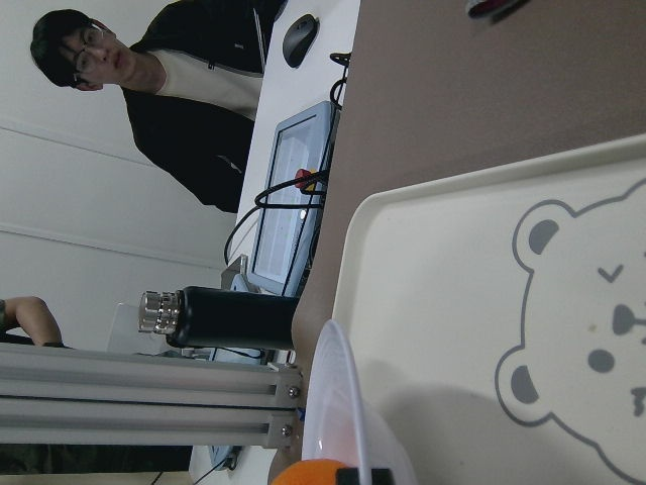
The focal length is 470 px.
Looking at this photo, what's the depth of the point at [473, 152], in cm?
26.9 centimetres.
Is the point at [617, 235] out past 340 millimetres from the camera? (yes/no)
No.
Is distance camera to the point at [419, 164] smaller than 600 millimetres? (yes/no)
Yes.
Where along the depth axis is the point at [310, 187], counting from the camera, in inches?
23.3 inches.
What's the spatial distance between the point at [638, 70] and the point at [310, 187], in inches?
16.7 inches.
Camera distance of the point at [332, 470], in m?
0.155 metres.
